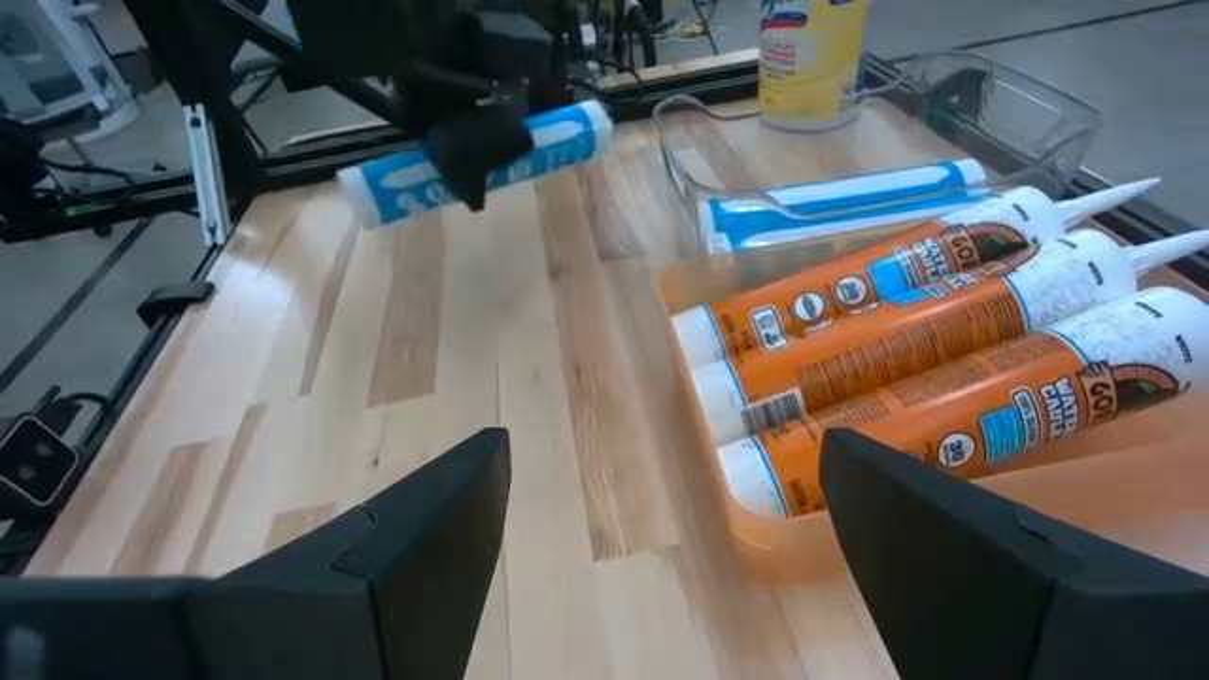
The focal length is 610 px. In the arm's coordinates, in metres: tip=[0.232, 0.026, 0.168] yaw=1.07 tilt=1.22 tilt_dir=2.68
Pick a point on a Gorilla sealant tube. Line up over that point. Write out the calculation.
Gorilla sealant tube: at (1119, 357)
Where the gripper would land: below the picture
Error right in the picture ≈ 0.195 m
Error up in the picture ≈ 0.116 m
Picture right, in the arm's axes = (cos(yaw), sin(yaw)) = (cos(1.07), sin(1.07)) = (0.480, 0.877)
Picture up, in the arm's axes = (-sin(yaw), cos(yaw)) = (-0.877, 0.480)
Move = error right × picture right + error up × picture up = 0.195 × (0.480, 0.877) + 0.116 × (-0.877, 0.480) = (-0.008, 0.227) m
New position = tip + move = (0.232, 0.026) + (-0.008, 0.227) = (0.224, 0.253) m
Distance to move = √((-0.008)² + 0.227²) = 0.227 m
Lined up already (within 0.02 m)? 0.227 ≥ 0.02, so no
